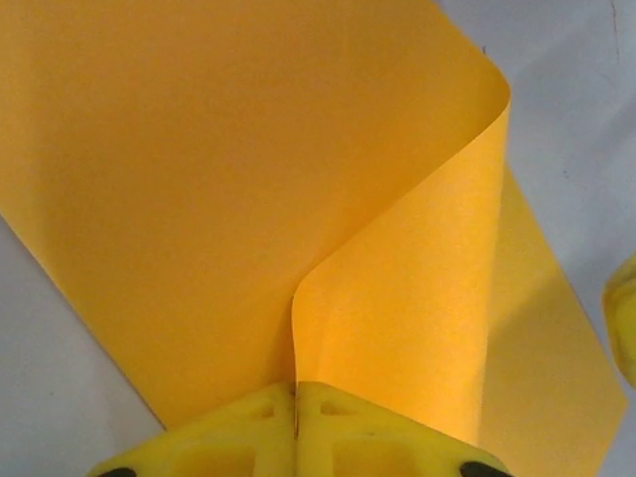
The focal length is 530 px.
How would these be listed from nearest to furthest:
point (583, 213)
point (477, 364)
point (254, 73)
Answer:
point (254, 73) < point (477, 364) < point (583, 213)

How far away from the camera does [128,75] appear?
0.275 ft

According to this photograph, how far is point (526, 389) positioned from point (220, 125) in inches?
3.87

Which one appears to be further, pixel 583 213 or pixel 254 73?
pixel 583 213

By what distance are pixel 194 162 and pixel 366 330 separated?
0.047 meters

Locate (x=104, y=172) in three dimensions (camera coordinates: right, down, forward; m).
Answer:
(-0.034, -0.011, 0.081)

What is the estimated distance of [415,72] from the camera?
11.8 centimetres

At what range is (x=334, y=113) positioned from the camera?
0.105 m

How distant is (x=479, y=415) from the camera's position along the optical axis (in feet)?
0.404

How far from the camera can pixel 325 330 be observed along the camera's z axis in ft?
0.330

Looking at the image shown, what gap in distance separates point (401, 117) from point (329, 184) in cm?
2.5

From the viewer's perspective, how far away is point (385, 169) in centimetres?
11.2

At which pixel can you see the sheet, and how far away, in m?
(156, 97), 0.086 m

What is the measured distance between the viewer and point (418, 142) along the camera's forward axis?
0.384ft

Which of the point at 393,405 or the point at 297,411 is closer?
the point at 297,411

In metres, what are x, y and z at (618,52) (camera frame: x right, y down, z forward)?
(0.092, -0.057, 0.162)

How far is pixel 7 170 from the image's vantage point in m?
0.074
